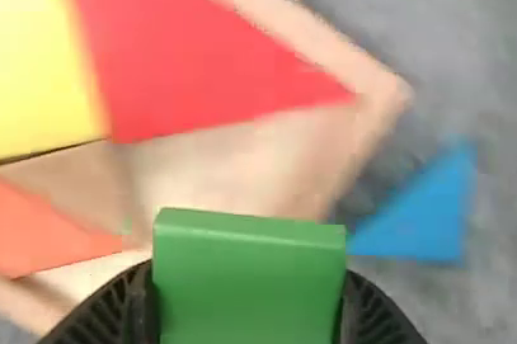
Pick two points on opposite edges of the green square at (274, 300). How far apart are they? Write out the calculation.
True size ≈ 3.6 cm
Edges: (158, 287), (337, 308)
Size in the image = sqrt((337 - 158)^2 + (308 - 287)^2) = 180 px
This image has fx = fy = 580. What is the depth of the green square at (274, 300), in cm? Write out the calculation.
Depth = focal length * true size / size in the image = 580 * 3.6 / 180 = 11.6 cm
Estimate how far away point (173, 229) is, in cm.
11.4
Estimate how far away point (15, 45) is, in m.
0.155
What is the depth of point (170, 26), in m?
0.153
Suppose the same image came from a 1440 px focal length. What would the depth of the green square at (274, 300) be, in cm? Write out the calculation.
Depth = focal length * true size / size in the image = 1440 * 3.6 / 180 = 28.8 cm
